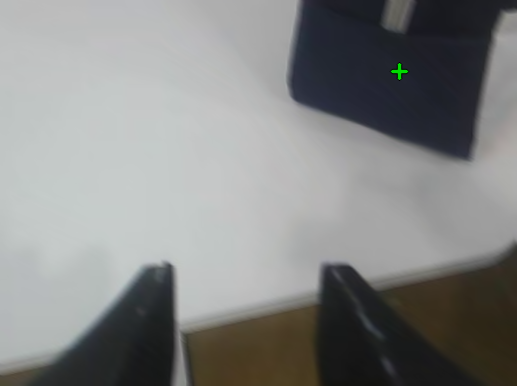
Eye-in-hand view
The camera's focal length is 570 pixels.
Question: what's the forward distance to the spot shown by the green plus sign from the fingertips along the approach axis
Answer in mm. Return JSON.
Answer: {"result_mm": 270}

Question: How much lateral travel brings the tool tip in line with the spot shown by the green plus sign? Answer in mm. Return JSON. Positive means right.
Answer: {"right_mm": 102}

